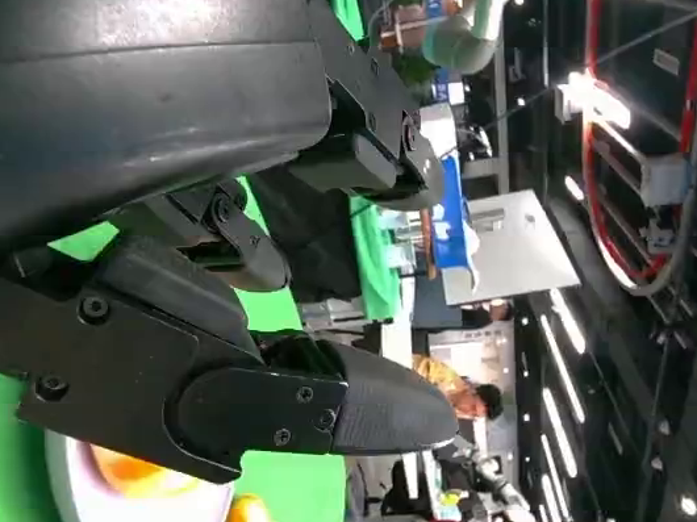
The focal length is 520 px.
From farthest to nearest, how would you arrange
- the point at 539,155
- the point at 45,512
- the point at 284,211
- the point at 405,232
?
the point at 539,155, the point at 405,232, the point at 284,211, the point at 45,512

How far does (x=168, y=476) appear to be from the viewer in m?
0.256

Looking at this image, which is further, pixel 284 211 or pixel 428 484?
pixel 428 484

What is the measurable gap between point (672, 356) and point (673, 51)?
8.924 ft

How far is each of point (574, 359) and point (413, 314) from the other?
431.0cm

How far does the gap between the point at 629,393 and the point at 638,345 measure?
19.76 inches

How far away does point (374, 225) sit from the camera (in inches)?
39.93

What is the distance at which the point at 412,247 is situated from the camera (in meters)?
1.118

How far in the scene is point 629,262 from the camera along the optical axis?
5360 millimetres

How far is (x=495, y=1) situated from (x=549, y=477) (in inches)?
207.44

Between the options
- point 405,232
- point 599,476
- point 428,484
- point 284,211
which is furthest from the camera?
point 599,476

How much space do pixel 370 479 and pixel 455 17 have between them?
3.267m

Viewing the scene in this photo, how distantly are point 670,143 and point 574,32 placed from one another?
1682 mm

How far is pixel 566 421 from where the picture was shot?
543.8 centimetres

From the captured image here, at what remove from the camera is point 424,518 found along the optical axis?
107.97 inches

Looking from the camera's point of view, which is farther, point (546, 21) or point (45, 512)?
point (546, 21)

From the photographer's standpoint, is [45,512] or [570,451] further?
[570,451]

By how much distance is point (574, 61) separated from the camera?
18.975ft

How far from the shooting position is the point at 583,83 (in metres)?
5.574

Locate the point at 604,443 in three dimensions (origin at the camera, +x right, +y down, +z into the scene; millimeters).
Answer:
(2670, 1920, 5345)

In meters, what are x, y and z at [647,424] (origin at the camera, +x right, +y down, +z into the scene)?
(2.736, 1.500, 4.686)

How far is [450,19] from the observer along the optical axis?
61.08 inches

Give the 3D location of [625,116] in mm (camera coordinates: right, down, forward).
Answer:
(2774, -1456, 5249)
